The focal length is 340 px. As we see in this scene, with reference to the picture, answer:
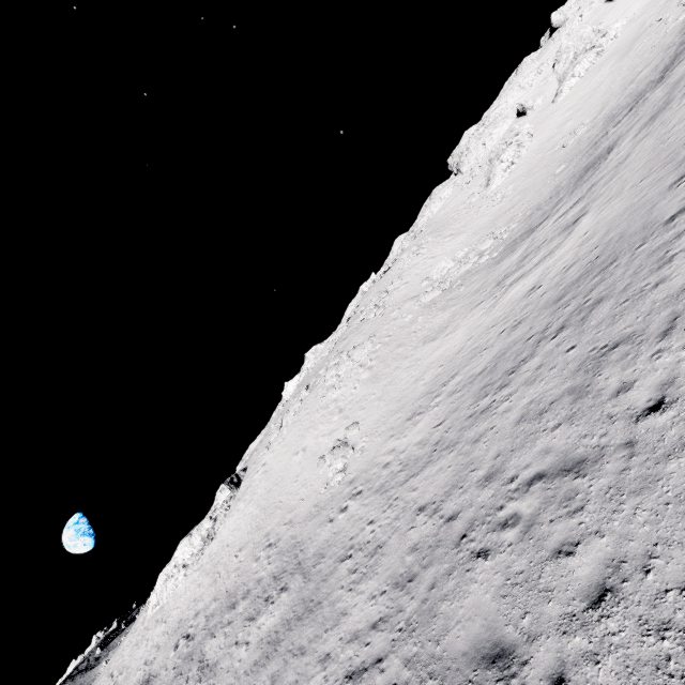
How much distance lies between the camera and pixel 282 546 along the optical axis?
68.8 ft

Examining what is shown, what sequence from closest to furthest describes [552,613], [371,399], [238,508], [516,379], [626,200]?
[552,613] → [516,379] → [626,200] → [371,399] → [238,508]

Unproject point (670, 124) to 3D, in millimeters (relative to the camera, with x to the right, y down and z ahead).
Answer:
(16986, -11278, 17734)

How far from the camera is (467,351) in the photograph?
64.4ft

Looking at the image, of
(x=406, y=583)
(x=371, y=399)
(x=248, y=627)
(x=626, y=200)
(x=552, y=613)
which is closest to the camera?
(x=552, y=613)

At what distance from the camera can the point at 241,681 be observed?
13.9 metres

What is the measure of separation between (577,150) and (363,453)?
3440 cm

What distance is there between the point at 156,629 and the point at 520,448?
119 feet

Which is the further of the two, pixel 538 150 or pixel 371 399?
pixel 538 150

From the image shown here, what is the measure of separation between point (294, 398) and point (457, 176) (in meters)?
52.0

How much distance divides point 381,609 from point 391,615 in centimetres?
65

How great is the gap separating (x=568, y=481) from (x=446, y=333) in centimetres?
1721

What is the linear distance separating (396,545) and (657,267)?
12.3 metres

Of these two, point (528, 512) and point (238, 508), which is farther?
point (238, 508)

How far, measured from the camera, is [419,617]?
8.73 m

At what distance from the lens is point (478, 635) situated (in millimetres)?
6934

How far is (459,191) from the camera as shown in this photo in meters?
55.0

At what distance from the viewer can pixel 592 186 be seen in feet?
70.0

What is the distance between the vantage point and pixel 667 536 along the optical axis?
540cm

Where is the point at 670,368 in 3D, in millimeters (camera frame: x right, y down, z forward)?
(7270, 581, 7590)

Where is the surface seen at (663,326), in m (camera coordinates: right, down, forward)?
(8.09, -0.39, 8.64)

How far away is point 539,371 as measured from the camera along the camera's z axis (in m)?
12.0

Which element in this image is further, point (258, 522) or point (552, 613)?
point (258, 522)
